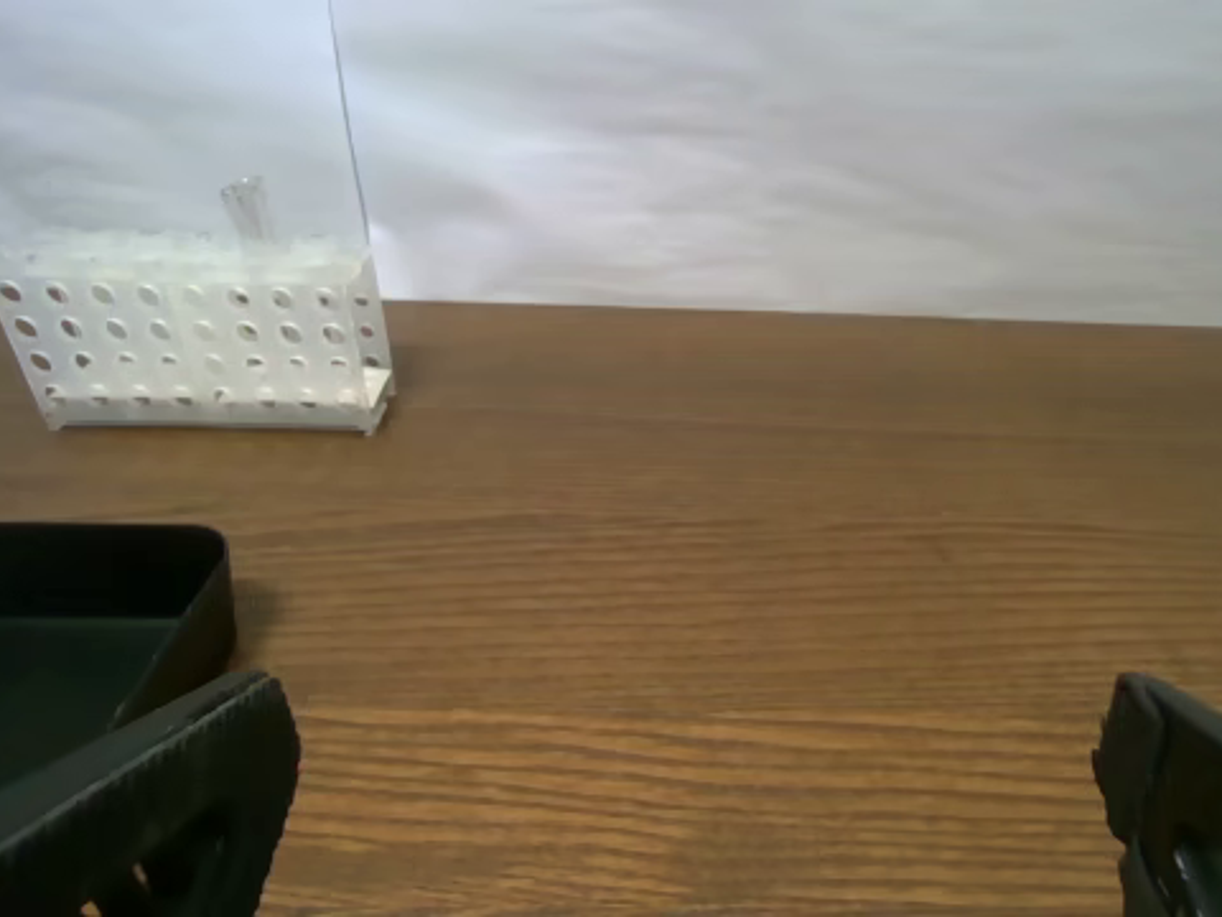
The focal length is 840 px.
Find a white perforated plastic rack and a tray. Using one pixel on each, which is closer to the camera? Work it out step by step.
White perforated plastic rack: pixel (174, 329), depth ≈ 43.0 cm
Tray: pixel (54, 622), depth ≈ 33.2 cm
Compare the depths: 33.2 < 43.0
Answer: tray
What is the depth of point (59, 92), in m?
0.540
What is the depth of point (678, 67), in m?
0.535
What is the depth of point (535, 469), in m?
0.439
